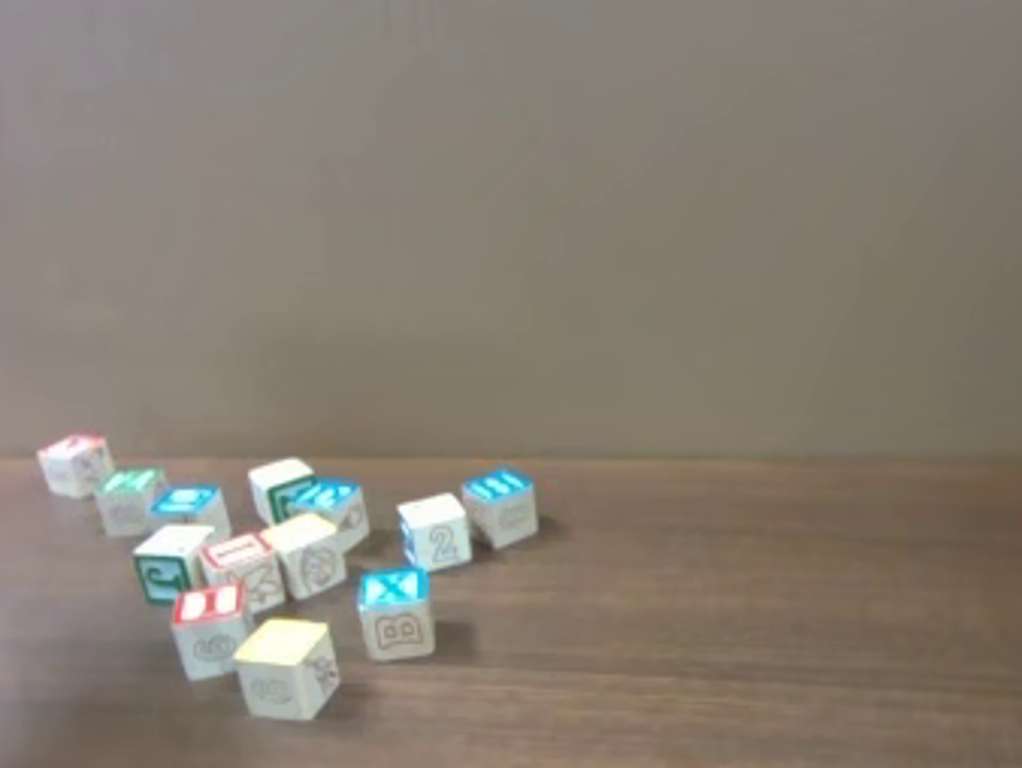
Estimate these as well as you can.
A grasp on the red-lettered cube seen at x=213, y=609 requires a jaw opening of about 33 millimeters.
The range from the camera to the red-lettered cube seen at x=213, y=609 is 439 millimeters.
